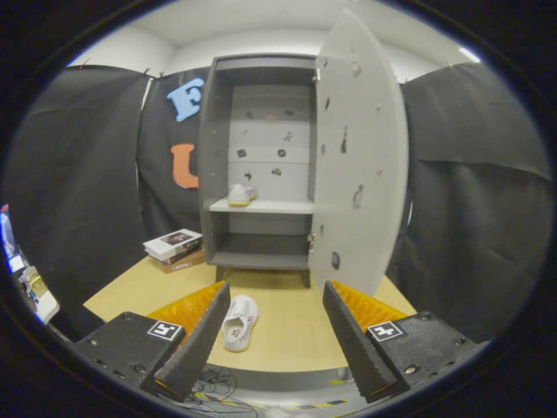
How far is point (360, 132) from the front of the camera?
25.9 cm

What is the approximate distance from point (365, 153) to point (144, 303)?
760mm

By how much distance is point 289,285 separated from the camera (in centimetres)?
65.8

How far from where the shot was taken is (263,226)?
2.830ft

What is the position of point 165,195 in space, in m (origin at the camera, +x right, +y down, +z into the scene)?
(-0.677, -0.101, 0.995)

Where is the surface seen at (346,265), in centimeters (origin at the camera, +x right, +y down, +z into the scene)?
(11.9, 11.2, 30.4)

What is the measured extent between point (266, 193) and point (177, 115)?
84.3 cm

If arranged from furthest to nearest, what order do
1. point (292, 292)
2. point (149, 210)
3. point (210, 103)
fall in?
point (149, 210) > point (292, 292) > point (210, 103)

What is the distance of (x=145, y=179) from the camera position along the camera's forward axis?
95.9 cm

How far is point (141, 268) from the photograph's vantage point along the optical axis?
66.8cm

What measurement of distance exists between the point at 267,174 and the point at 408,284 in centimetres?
123.0

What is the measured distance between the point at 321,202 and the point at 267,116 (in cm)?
55.0

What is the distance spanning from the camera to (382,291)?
0.582 m

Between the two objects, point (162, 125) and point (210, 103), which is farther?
point (162, 125)

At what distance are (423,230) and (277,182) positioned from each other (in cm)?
96.7

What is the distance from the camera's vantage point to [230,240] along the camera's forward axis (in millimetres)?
771

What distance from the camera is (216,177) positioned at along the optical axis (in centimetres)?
64.6

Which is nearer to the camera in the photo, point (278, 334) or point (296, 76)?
point (278, 334)

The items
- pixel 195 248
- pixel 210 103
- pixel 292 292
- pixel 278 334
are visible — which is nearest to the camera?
pixel 278 334

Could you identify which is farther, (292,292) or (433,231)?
(433,231)

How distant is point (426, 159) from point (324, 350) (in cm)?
120.9

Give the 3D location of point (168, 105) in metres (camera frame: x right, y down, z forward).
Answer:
(-0.716, -0.798, 0.918)

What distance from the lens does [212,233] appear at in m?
0.623
